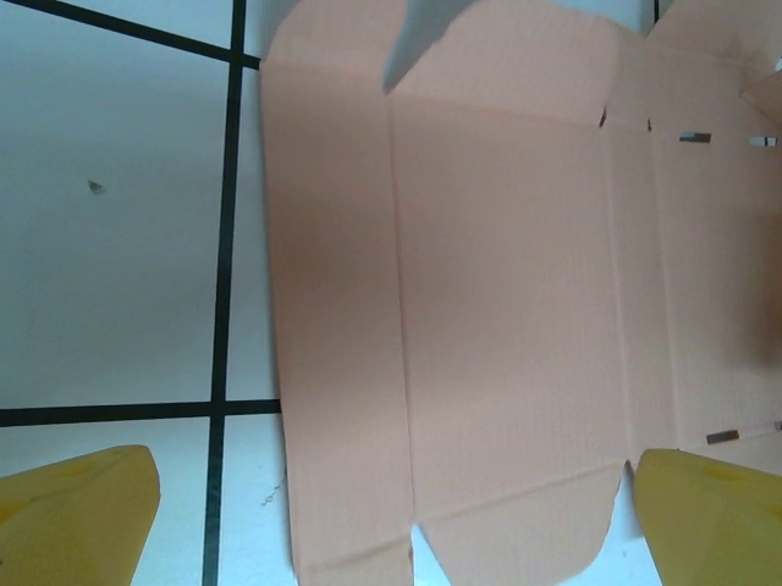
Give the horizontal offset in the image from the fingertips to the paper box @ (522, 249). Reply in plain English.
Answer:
The off-center distance of the paper box @ (522, 249) from the gripper centerline is 4.9 cm right.
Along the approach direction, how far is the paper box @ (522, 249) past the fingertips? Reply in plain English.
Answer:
The approach-axis offset between the TCP and the paper box @ (522, 249) is 10.6 cm.
